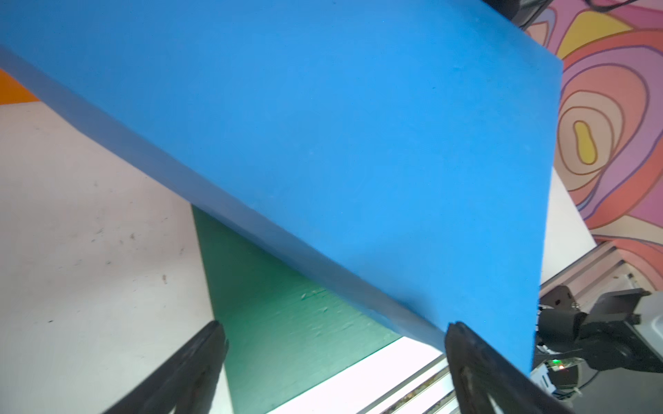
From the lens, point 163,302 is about 28 cm away.
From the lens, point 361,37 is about 14 cm away.
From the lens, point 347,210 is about 11 cm away.
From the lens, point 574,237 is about 50 cm away.
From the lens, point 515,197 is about 14 cm away.
